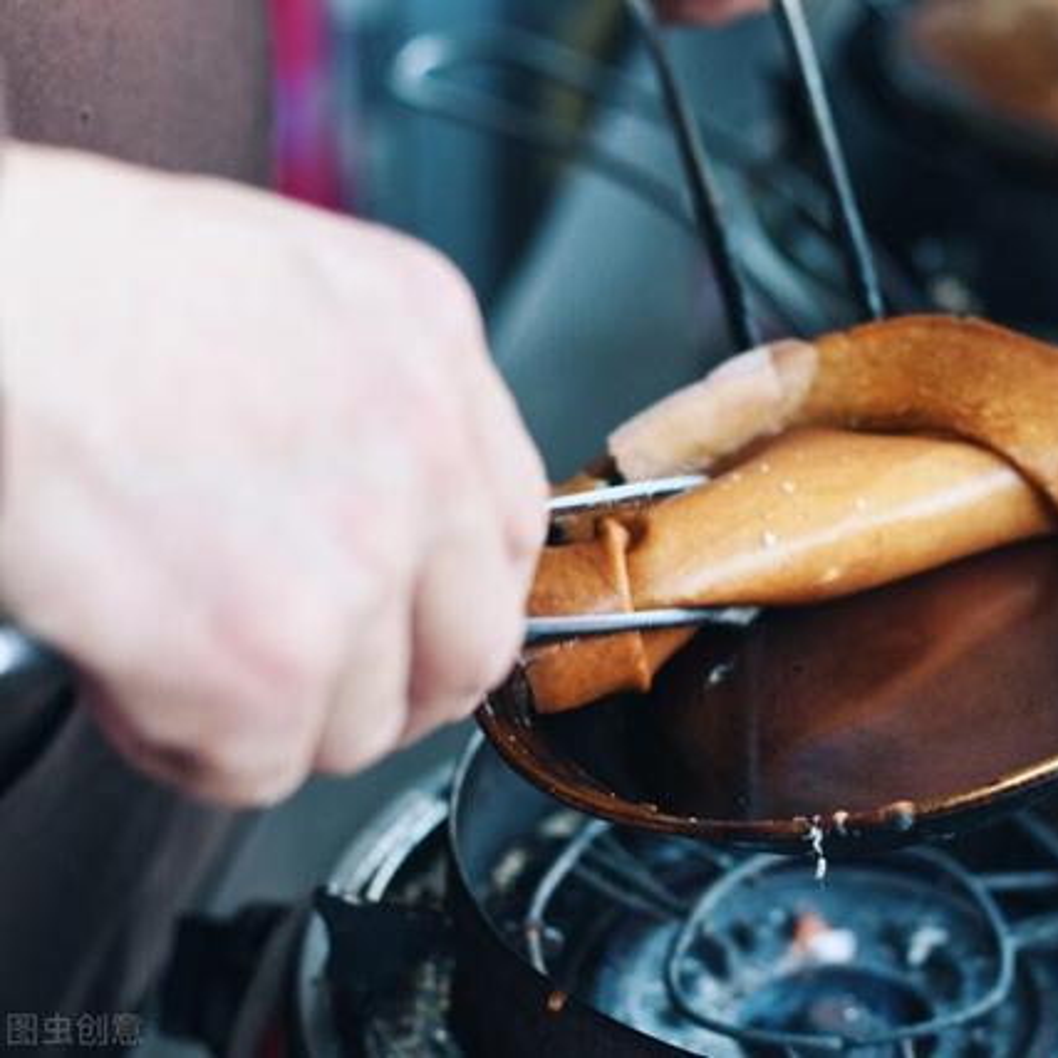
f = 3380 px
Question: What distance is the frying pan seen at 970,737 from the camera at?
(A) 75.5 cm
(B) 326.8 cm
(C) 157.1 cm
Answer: A

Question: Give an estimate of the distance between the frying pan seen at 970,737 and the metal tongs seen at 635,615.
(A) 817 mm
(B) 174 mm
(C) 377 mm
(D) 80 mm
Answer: D

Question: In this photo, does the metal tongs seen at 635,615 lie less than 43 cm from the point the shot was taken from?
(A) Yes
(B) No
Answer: B

